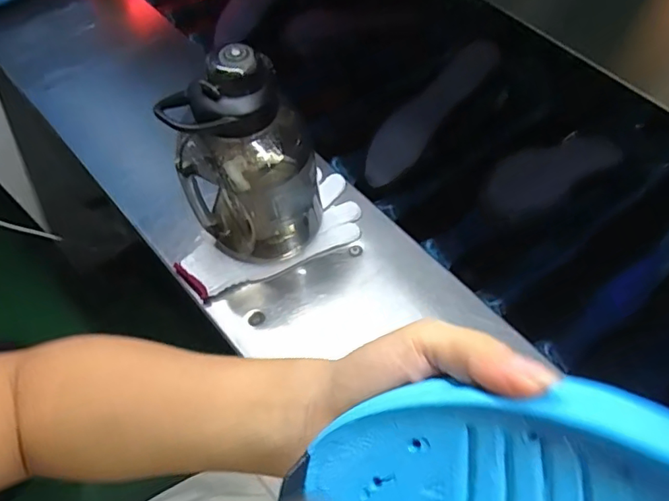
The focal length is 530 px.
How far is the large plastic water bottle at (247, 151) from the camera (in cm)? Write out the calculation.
Endpoints: (210, 54), (291, 257)
Real size ≈ 22.4 cm
Apparent size = √((291 - 210)² + (257 - 54)²) = 219 px
Distance from the camera = focal length × real size / apparent size = 530 × 22.4 / 219 = 54.2 cm
